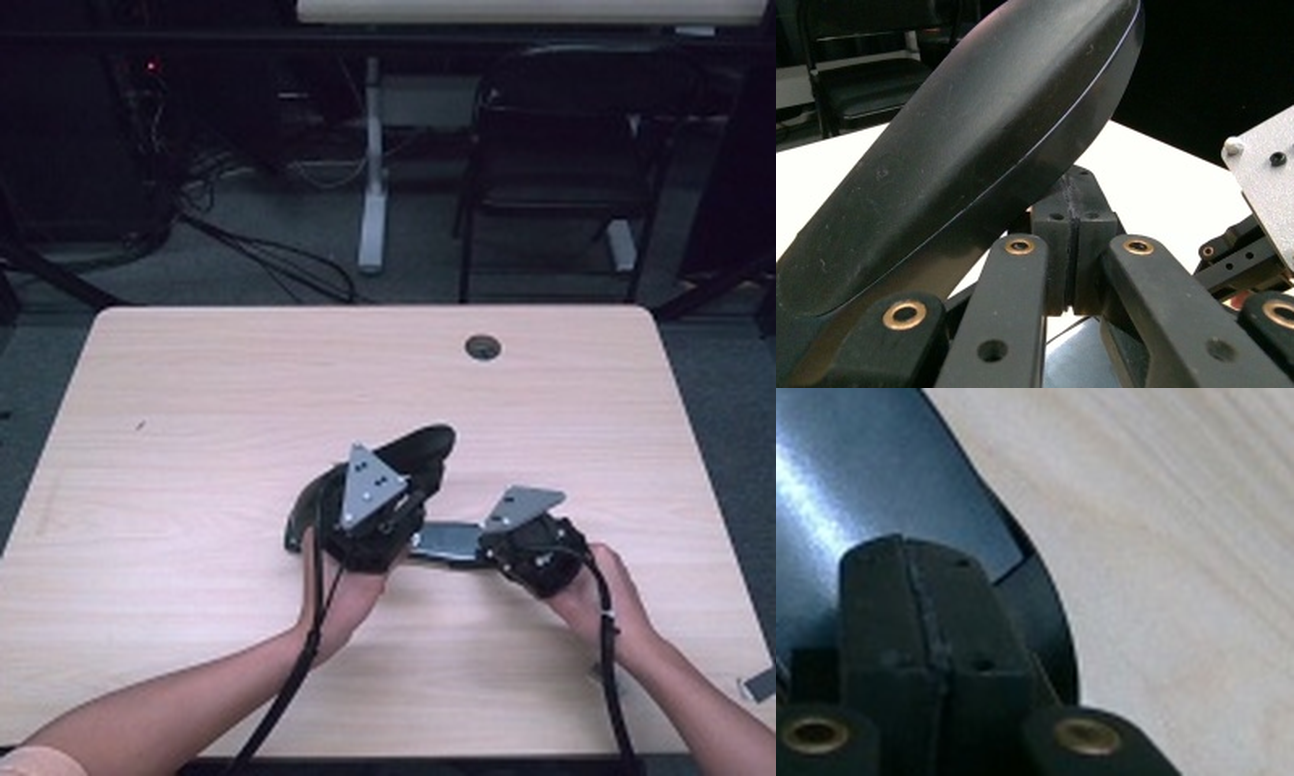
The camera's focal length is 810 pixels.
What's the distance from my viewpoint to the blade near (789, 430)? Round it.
approximately 5 inches
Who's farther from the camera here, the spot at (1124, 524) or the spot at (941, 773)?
the spot at (1124, 524)
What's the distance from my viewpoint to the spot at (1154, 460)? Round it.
approximately 7 inches
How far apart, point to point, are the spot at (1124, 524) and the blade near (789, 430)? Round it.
approximately 3 inches
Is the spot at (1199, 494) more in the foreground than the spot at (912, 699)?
nope
